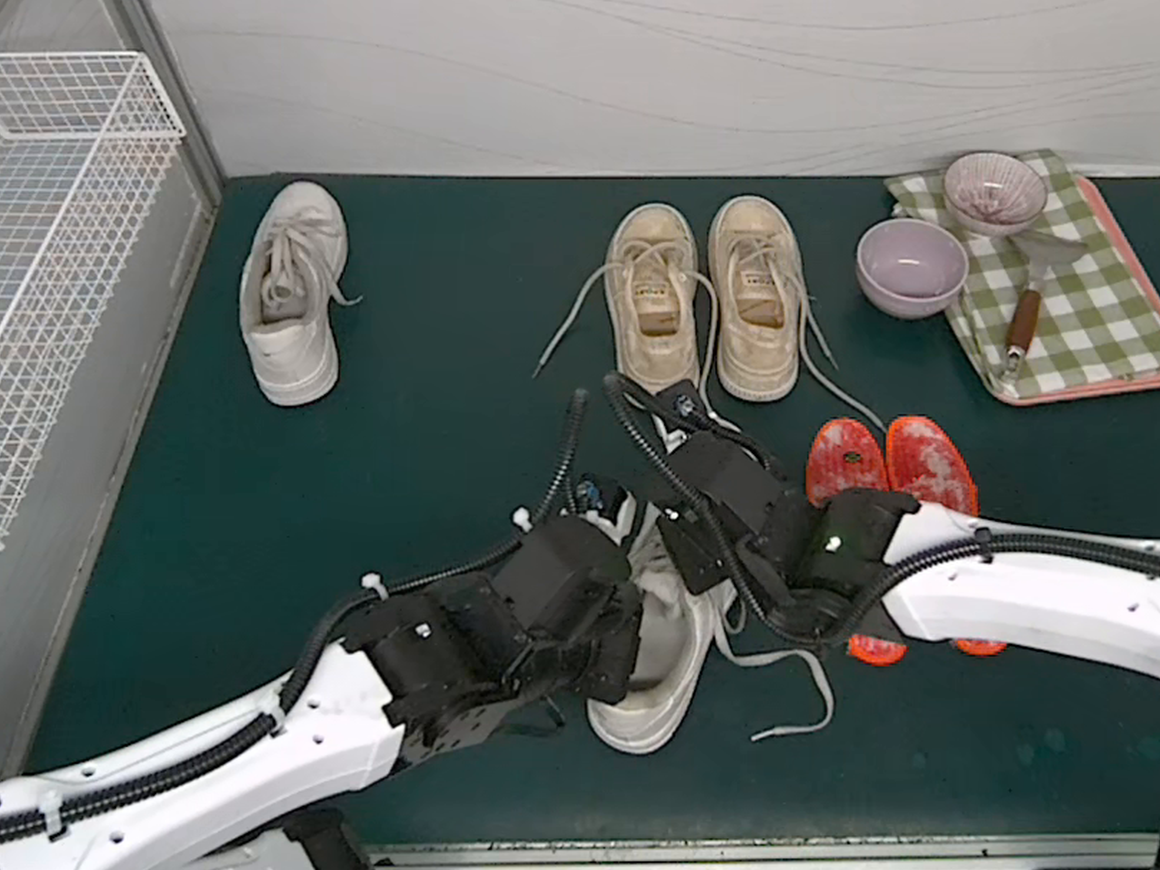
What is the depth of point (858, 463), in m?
0.995
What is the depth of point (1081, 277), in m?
1.144
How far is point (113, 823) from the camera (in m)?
0.452
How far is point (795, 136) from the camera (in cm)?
122.5
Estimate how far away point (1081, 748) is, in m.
0.838
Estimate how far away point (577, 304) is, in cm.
110.3
